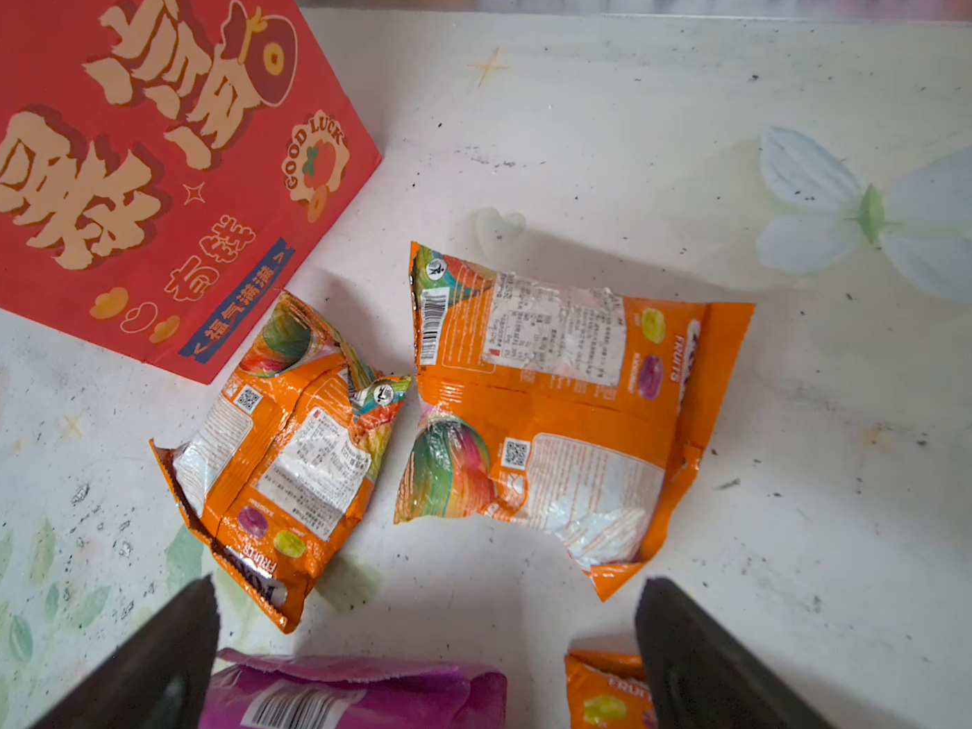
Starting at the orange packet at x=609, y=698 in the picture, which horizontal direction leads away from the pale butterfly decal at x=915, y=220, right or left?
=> left
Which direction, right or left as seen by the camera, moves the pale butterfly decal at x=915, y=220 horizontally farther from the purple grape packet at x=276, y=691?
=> right
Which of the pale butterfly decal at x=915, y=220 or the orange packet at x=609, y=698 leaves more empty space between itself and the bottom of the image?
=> the pale butterfly decal
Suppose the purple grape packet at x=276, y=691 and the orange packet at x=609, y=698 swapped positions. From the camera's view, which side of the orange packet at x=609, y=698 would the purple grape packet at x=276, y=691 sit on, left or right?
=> right
